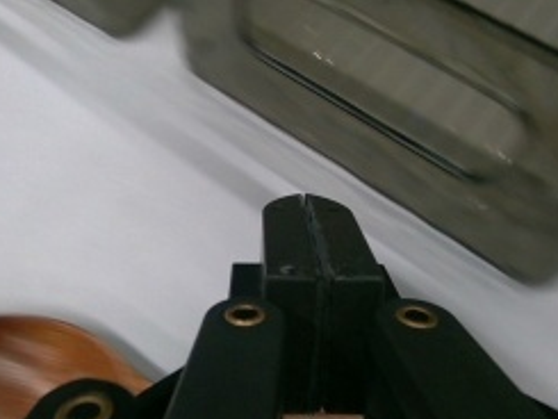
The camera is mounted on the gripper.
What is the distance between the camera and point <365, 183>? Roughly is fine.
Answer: The range from the camera to point <365, 183> is 167mm.
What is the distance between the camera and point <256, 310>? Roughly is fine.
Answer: The range from the camera to point <256, 310> is 72mm.
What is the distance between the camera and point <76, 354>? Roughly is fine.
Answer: The range from the camera to point <76, 354> is 129mm.
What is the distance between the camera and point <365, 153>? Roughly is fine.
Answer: The range from the camera to point <365, 153> is 153mm.
